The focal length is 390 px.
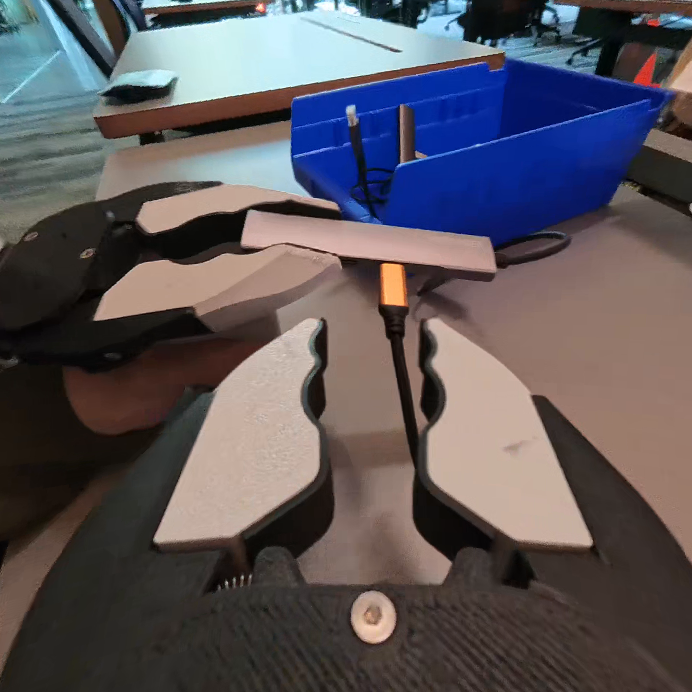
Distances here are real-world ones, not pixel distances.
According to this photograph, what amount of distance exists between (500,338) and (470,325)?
0.080 feet

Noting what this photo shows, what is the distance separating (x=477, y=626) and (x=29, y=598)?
0.232 meters

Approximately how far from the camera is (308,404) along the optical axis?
92 mm

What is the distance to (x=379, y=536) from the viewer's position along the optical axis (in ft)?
0.623

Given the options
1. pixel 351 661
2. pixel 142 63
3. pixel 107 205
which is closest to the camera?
pixel 351 661

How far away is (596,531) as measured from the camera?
61 mm

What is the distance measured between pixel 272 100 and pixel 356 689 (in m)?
0.788

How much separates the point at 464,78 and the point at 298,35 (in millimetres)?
925

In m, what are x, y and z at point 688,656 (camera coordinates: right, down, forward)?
(0.045, 0.040, 0.047)

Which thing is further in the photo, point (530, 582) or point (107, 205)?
point (107, 205)

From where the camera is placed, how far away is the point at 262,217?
161 millimetres

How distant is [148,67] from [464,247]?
108.1 cm

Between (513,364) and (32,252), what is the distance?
268 mm

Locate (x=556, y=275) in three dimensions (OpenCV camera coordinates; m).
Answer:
(0.183, -0.061, 0.318)

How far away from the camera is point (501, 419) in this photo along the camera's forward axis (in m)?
0.084

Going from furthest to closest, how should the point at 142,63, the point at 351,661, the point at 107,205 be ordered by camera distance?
the point at 142,63 → the point at 107,205 → the point at 351,661

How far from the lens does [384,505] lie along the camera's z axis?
0.200m

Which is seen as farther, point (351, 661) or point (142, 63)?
point (142, 63)

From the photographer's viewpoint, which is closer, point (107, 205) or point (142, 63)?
point (107, 205)

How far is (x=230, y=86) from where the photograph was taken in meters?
0.705

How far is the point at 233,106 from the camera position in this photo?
0.663 metres

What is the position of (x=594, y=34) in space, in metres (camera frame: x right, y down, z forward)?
(1.142, -1.418, 1.672)

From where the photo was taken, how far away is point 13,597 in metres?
0.192
